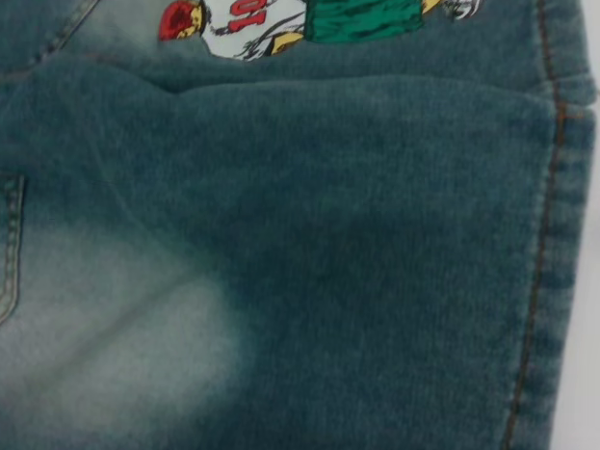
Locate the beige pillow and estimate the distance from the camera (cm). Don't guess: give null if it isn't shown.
null

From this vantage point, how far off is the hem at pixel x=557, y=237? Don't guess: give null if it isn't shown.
The camera sees the hem at pixel x=557, y=237 at a depth of 19.7 cm.

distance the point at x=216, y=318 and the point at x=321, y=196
The point at x=321, y=196 lies at a distance from the point at x=216, y=318 of about 5.8 cm.

